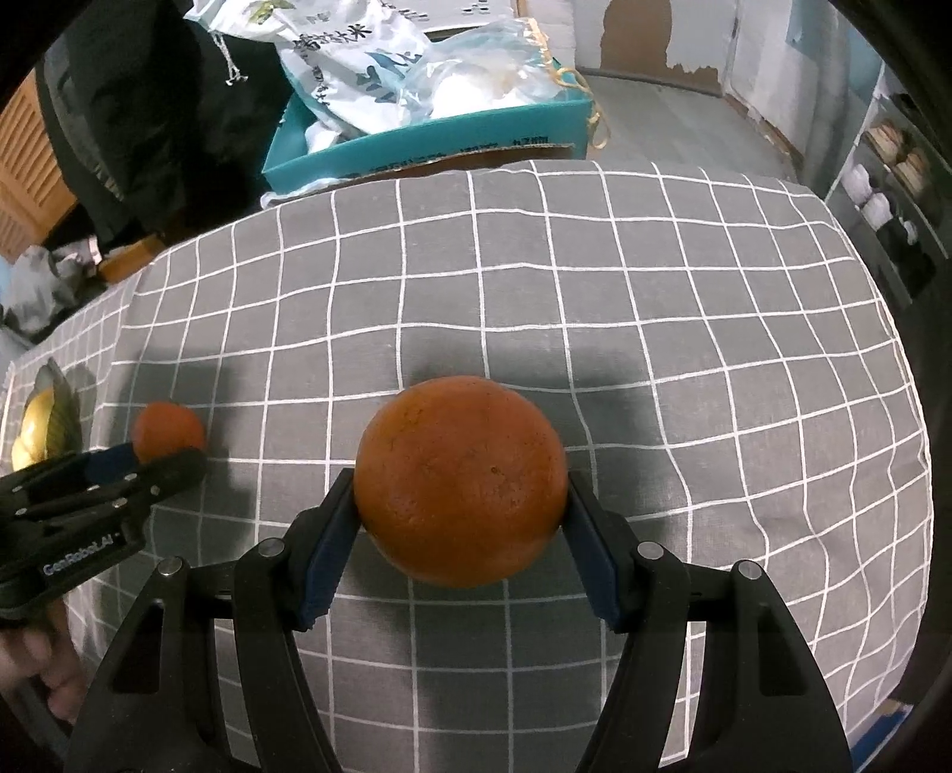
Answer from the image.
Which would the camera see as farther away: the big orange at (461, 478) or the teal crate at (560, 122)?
In this photo, of the big orange at (461, 478) and the teal crate at (560, 122), the more distant one is the teal crate.
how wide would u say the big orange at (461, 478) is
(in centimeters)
Width-wise, the big orange at (461, 478) comes in at 5.9cm.
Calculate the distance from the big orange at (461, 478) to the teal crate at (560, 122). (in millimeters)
A straight line from the big orange at (461, 478) to the teal crate at (560, 122) would be 362mm long.
